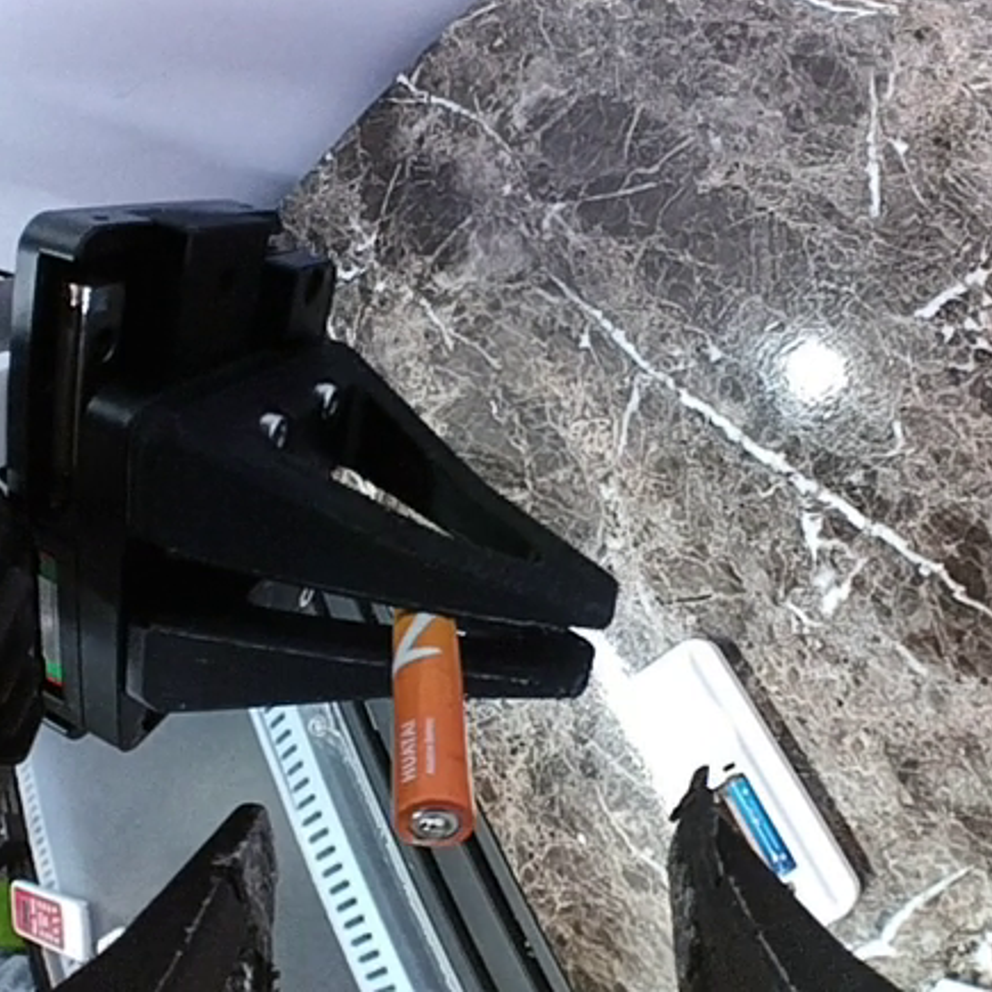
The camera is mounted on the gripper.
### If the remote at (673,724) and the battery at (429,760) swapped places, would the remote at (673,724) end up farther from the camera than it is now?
no

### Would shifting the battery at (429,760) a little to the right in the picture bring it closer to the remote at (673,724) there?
yes

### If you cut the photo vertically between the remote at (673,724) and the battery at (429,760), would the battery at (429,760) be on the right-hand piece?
no

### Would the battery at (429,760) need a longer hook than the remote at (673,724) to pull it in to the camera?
no

